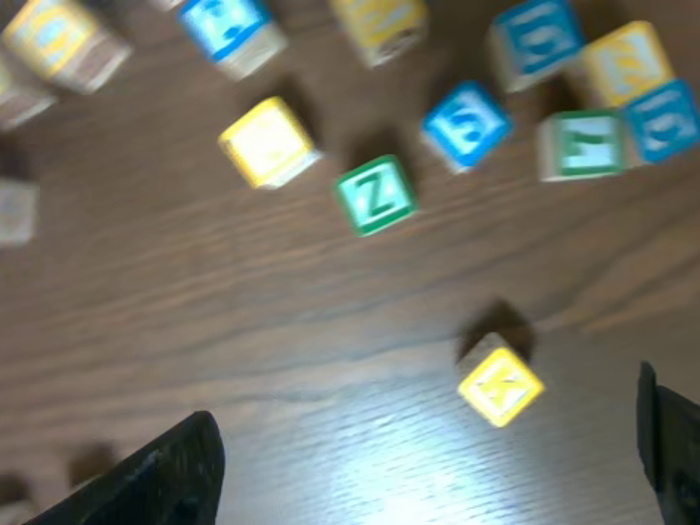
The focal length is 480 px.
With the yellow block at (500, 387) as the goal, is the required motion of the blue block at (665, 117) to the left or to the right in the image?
left

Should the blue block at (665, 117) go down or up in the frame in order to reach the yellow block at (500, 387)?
down

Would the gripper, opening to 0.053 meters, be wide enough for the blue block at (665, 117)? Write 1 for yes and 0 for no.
1

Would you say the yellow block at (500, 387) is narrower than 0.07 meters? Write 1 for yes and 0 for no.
1

